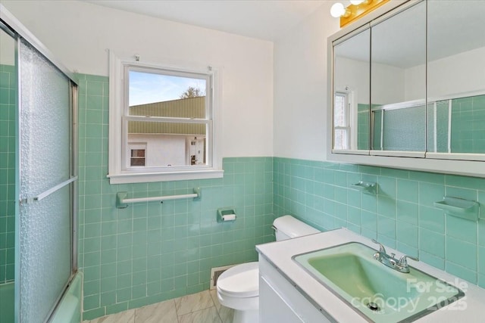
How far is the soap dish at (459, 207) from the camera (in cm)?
93.2
